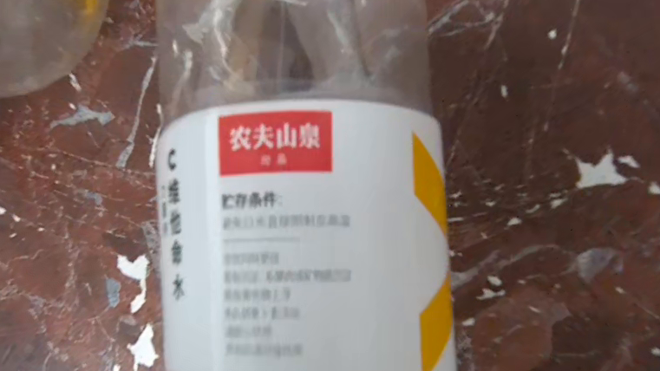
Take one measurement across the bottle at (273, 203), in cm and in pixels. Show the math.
Real span: about 5.8 cm
Endpoints: (159, 211), (443, 193)
Apparent span = sqrt((443 - 159)^2 + (211 - 193)^2) = 285 px
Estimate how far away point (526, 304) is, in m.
0.164
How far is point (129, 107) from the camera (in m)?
0.184
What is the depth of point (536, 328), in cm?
16.4
